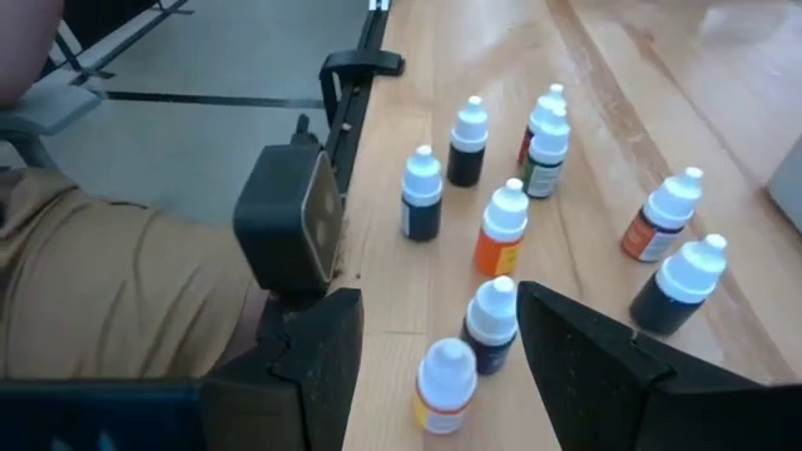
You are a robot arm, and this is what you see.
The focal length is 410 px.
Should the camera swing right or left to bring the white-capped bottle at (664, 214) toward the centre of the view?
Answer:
right
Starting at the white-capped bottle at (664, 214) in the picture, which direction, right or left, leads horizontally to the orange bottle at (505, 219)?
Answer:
left
